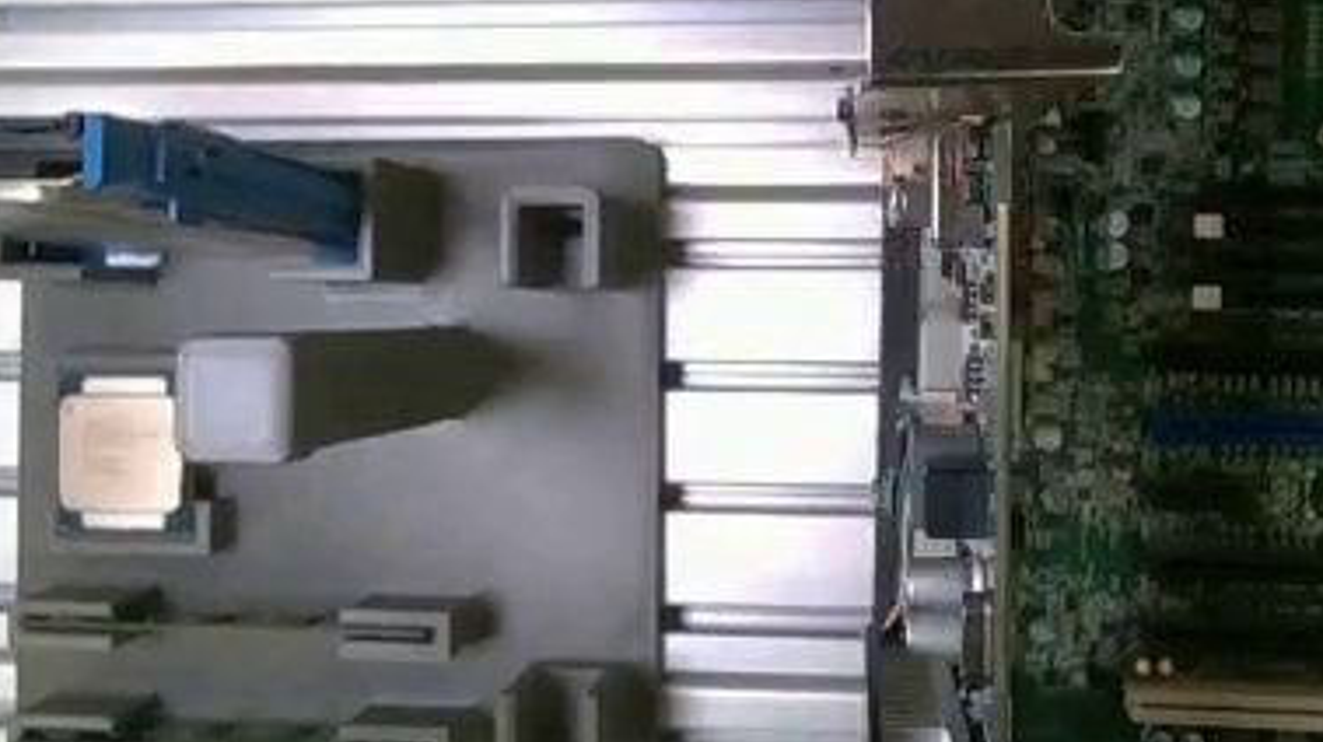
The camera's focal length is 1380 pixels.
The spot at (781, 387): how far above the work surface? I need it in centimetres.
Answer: Its height is 0.0 cm.
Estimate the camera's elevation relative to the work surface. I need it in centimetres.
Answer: It's 44.3 cm up.
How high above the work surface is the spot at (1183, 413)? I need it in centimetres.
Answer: It's 2.1 cm up.
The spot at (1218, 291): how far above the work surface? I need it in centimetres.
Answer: Its height is 4.0 cm.
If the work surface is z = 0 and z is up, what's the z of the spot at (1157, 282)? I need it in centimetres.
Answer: Its height is 2.3 cm.
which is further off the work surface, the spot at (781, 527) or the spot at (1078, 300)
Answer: The spot at (1078, 300) is higher.
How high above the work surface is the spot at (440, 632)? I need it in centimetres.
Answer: Its height is 2.8 cm.
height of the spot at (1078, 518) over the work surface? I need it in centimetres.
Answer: It's 2.0 cm up.
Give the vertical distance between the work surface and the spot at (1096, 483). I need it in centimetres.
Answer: Its height is 2.0 cm.
